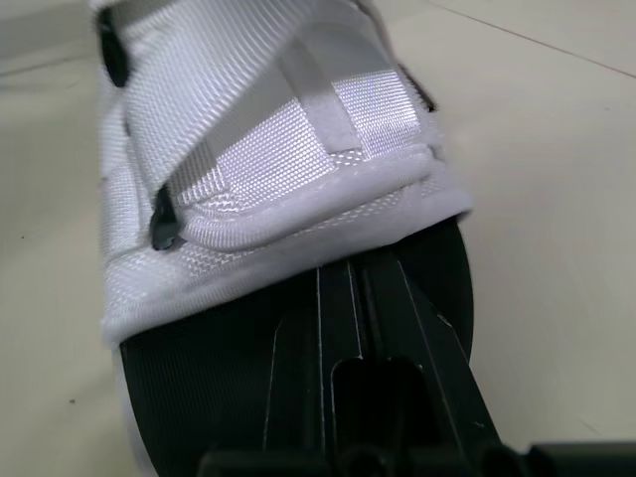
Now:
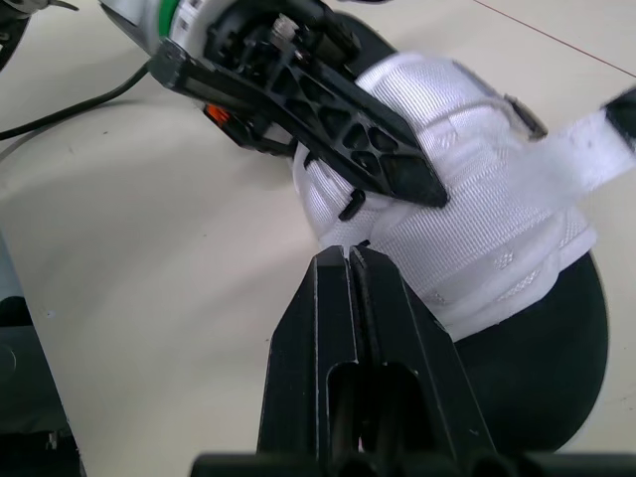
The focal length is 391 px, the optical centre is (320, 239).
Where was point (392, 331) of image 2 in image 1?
on the gripper
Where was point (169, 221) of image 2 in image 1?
out of view
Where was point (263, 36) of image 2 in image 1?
out of view
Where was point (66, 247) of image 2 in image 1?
out of view
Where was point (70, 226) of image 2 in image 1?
out of view
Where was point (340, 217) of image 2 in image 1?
moved
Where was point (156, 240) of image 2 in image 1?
out of view
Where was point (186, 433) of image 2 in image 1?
out of view
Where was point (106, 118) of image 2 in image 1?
out of view
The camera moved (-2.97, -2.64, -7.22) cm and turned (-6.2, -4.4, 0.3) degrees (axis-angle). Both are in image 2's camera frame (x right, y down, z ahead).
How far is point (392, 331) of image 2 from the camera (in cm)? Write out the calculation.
Match in image 1: it moves with the camera, so can't triangulate
Depth by eye ≈ 6.4 cm
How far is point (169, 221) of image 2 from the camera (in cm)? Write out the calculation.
Match in image 1: out of view, so can't triangulate
Depth by eye ≈ 22.3 cm
